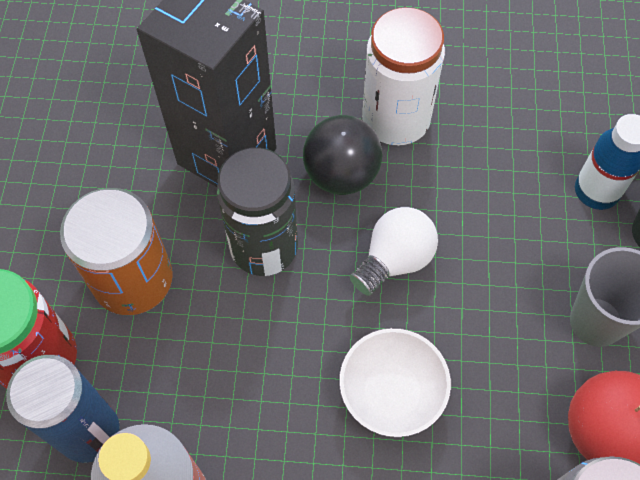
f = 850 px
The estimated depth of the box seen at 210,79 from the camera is 25.5 inches.
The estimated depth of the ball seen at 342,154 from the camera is 29.8 inches.
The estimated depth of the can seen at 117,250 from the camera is 26.5 inches.
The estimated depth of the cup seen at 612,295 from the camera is 29.7 inches.
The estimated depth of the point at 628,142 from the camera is 28.3 inches.
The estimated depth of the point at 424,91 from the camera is 30.0 inches.
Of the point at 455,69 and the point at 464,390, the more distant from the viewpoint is the point at 455,69.
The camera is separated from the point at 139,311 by 29.8 inches.
